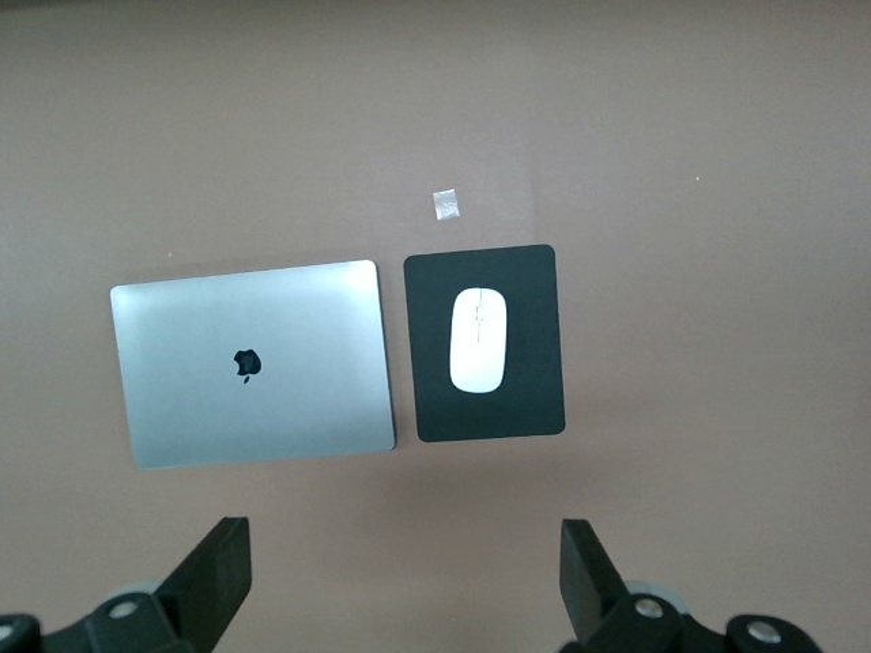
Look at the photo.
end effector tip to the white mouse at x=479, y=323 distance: 40.9 centimetres
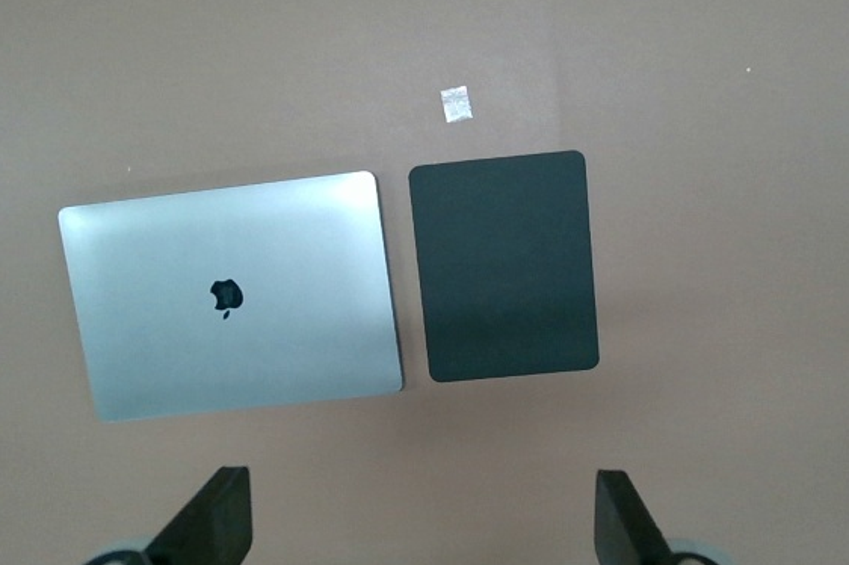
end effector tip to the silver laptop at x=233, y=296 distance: 43.4 centimetres
